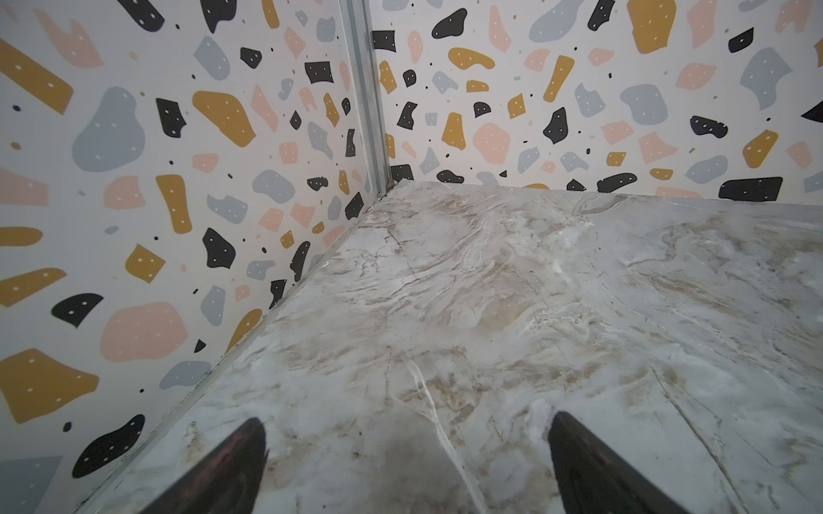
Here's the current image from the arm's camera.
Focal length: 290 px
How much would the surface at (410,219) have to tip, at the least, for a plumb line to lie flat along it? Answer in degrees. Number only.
90

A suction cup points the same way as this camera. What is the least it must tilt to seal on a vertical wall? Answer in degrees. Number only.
35

